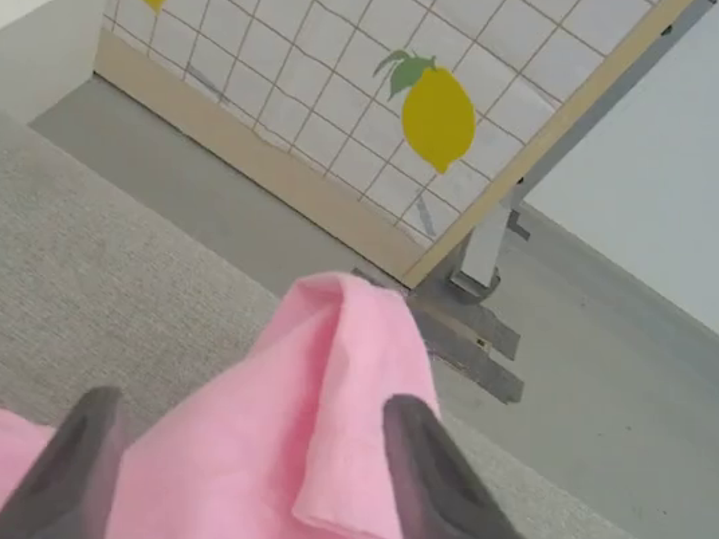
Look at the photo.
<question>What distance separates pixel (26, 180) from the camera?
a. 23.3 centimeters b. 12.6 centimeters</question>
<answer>a</answer>
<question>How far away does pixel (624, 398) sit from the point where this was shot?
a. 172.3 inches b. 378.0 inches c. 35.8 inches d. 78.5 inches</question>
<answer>c</answer>
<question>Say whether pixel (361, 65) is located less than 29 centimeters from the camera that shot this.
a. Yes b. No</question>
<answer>b</answer>
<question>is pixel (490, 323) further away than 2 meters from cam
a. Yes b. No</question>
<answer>b</answer>
